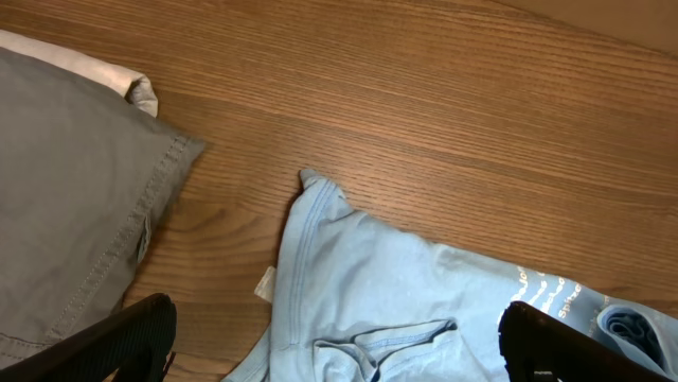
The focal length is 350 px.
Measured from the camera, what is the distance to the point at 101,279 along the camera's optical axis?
219 mm

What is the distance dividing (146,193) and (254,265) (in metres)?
0.105

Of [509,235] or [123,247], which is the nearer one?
[123,247]

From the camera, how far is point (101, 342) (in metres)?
0.067

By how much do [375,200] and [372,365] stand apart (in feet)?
0.458

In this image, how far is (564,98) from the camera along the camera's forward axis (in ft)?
1.143

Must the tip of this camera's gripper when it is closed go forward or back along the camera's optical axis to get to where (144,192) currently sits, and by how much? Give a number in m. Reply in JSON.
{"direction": "forward", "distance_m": 0.131}

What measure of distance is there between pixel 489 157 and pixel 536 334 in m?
0.279

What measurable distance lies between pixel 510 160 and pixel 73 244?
0.359m

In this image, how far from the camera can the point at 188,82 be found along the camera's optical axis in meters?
0.292

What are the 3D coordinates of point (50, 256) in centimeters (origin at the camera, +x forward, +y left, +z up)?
(20.8, 17.8, -3.9)

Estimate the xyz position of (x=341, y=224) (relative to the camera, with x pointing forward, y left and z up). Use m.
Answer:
(0.293, -0.001, -0.027)

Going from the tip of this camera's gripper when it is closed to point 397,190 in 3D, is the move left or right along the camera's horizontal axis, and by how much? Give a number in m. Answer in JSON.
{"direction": "right", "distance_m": 0.053}

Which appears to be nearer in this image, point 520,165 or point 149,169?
point 149,169

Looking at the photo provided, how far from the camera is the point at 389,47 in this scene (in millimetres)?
322

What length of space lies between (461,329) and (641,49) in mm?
356

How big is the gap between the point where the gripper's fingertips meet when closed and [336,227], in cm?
19.7

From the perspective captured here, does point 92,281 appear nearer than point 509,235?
Yes

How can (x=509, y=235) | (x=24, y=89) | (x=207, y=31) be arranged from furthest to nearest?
1. (x=509, y=235)
2. (x=207, y=31)
3. (x=24, y=89)

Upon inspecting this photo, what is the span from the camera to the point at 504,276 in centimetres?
31.3

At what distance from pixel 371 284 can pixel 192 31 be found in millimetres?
266

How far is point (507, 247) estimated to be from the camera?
32.8 centimetres

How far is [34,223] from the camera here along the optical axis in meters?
0.206

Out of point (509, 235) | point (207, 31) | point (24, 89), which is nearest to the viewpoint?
point (24, 89)

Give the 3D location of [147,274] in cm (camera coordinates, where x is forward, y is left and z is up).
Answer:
(27.7, 15.6, -6.7)

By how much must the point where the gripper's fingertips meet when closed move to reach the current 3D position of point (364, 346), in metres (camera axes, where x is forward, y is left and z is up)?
(0.193, -0.022, -0.096)

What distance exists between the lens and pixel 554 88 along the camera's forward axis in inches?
13.68
